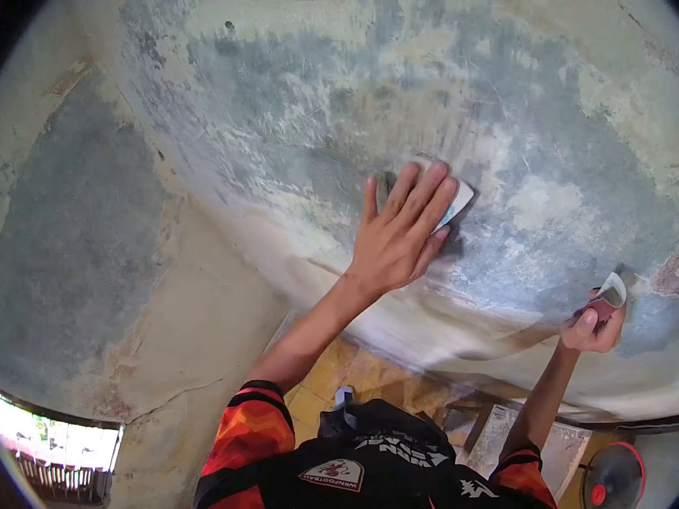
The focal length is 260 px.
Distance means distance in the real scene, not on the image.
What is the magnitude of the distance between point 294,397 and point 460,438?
3.174ft

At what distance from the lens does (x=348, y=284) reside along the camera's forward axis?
329 mm

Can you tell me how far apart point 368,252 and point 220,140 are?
1.062 feet

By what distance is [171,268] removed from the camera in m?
0.796

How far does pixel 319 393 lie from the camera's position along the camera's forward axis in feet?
4.688

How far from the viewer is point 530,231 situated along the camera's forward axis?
0.695ft

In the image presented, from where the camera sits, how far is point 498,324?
42.5 centimetres

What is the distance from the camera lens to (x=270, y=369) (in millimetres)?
362

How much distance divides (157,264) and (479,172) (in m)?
0.906

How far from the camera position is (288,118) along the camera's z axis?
267mm

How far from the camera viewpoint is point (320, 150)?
292 millimetres

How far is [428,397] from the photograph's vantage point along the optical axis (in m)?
1.319

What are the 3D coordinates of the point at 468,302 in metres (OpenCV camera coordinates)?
(0.225, 0.084, 0.411)

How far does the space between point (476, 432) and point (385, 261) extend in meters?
0.788

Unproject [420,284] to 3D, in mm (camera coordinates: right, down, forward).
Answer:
(148, 54, 460)

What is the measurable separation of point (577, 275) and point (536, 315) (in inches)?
5.59

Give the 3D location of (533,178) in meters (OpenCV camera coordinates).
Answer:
(0.158, -0.064, 0.164)

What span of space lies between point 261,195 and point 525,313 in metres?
0.528
